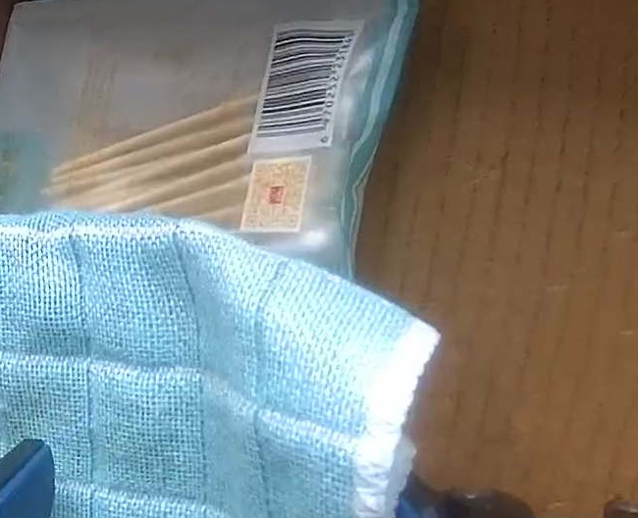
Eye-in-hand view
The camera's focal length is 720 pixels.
Tell me if the surface at [137, 68] is beyond 4.1 inches from the camera. Write 1 for yes and 0 for no.
=> 1
Checking: how far is the surface at [157, 88] from the surface at [266, 496]? Use inches. Tell me briefly.
=> Around 4.1 inches.
what is distance of the surface at [261, 440] to the camera
Use inches. Tell me briefly.
=> Close to 4.9 inches.
So how far away from us is the surface at [403, 35] in this picture? Use inches. Tell me briefly.
=> Roughly 5.8 inches.
In this picture, how far from the camera is the surface at [157, 88]? Use inches. Tell me briefly.
=> Approximately 7.0 inches.
I want to know how far the surface at [266, 496] is from the camera. Use inches. Tell me briefly.
=> Somewhere near 4.9 inches.
